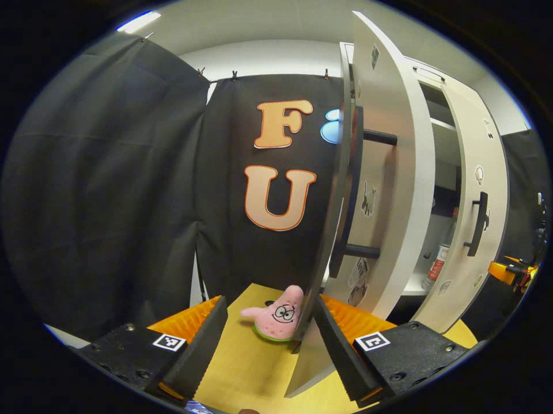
Prompt: What depth does the camera see the point at (277,281) at? (Unit: mm)
Response: 756 mm

Prompt: Tell me how far into the scene the point at (147,195) sits, measured from the camera. (Unit: mm)
Response: 541 mm

Prompt: Not the pixel distance, the real one: how far is the point at (249,104) from the point at (205,206)? (Unit: mm)
Response: 618 mm

Prompt: How far off is the point at (242,214) from whoever took this picture? (Unit: mm)
Response: 772 mm

Prompt: Estimate the camera's range to the point at (205,206). (Unit: mm)
Response: 768 mm

Prompt: the point at (211,141) further than 570 mm from cam
Response: Yes

Prompt: What's the z-distance of the point at (249,104) from the camera? (Unit: mm)
Response: 799 mm

Prompt: Now find how far the point at (284,165) is from the point at (211,141). (Unit: mm)
Response: 384 mm

